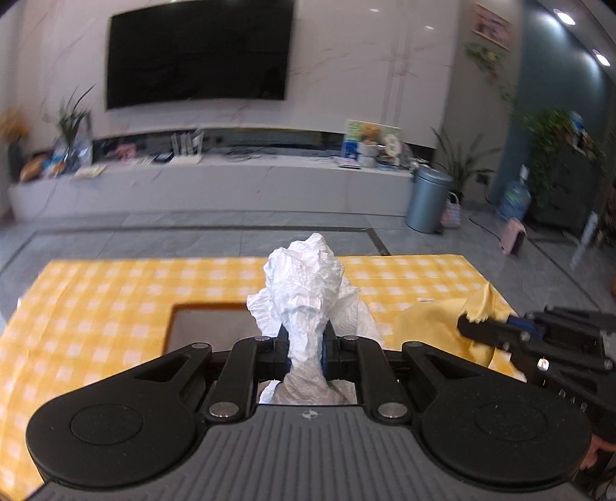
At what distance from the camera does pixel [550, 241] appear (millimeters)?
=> Somewhere near 2010 millimeters.
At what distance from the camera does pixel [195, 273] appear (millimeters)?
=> Somewhere near 561 millimeters.
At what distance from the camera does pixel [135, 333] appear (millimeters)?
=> Somewhere near 406 millimeters.
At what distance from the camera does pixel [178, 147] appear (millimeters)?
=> Somewhere near 1597 millimeters.
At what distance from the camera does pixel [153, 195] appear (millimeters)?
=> Somewhere near 1555 millimeters.
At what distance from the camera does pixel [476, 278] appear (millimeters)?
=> Somewhere near 653 millimeters.
